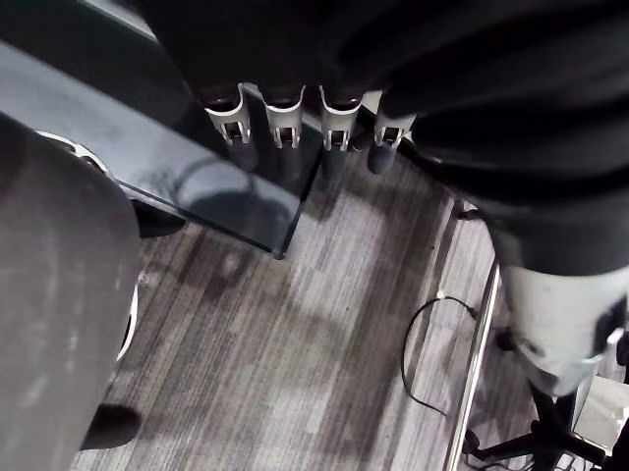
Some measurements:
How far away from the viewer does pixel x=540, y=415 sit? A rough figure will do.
89 centimetres
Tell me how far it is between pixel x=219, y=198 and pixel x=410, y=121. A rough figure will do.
39 centimetres
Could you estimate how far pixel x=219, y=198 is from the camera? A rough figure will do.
45 centimetres
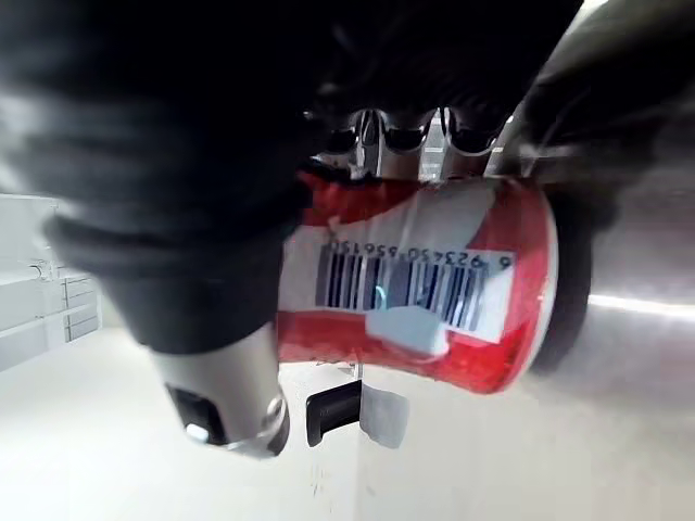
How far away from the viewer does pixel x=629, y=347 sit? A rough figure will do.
8 centimetres
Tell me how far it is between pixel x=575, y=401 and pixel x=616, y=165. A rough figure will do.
7 centimetres
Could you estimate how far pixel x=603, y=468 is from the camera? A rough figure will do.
9 centimetres
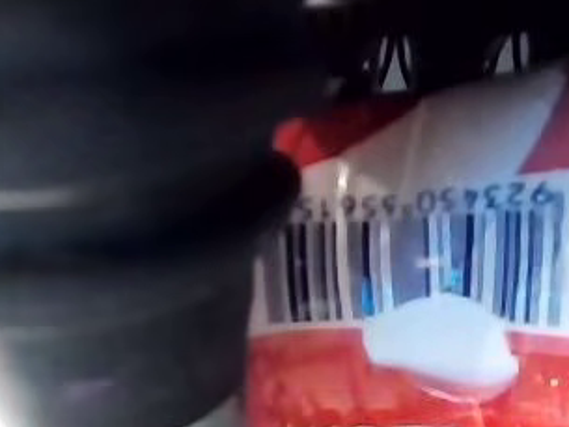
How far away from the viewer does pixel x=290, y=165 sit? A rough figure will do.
7 centimetres
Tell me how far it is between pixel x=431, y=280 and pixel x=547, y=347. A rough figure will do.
2 centimetres
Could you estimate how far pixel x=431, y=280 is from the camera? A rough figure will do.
8 centimetres
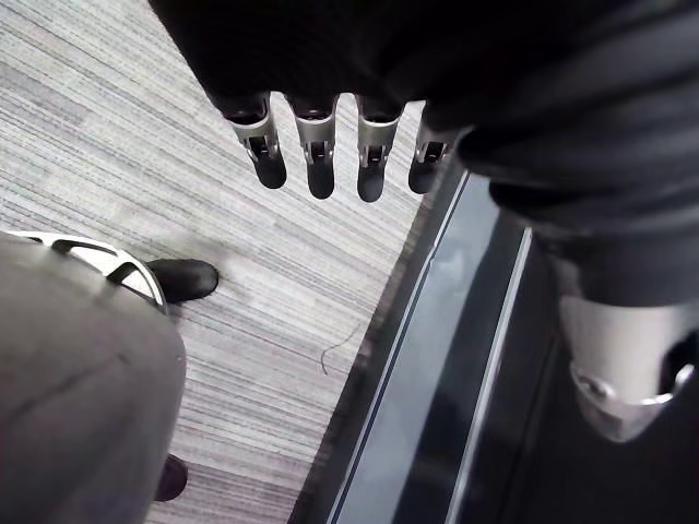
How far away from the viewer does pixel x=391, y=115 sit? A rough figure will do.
12 centimetres
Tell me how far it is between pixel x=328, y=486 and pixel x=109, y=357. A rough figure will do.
50 centimetres
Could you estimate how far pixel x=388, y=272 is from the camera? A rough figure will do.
71 centimetres
